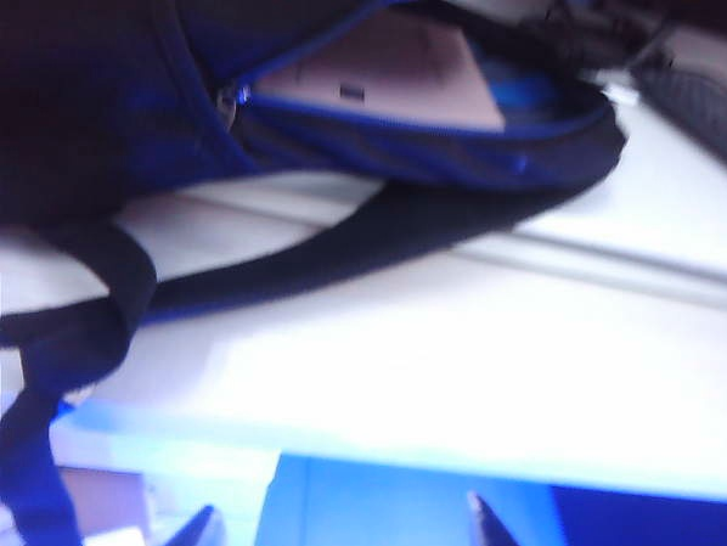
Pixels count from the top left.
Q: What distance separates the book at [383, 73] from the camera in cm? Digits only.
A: 36.9
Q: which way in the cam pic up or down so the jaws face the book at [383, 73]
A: up
